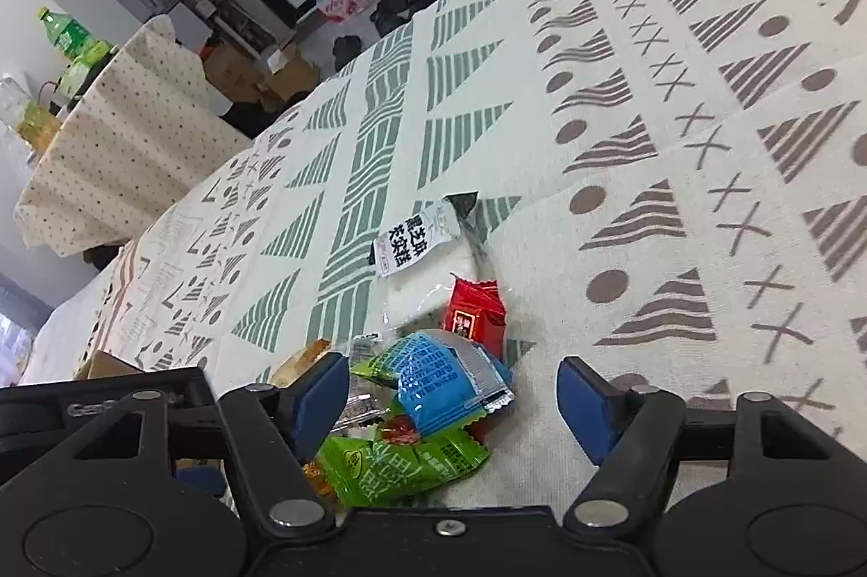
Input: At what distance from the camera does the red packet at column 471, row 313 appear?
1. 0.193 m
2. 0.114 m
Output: 1
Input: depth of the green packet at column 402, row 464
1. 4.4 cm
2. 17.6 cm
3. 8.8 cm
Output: 2
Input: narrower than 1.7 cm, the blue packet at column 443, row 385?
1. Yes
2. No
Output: 2
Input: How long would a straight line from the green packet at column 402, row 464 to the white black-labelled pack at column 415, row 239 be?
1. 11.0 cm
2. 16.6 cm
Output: 1
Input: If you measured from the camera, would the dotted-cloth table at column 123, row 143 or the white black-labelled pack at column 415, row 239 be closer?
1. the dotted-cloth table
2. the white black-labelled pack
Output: 2
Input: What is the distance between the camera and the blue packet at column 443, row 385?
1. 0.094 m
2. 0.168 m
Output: 2
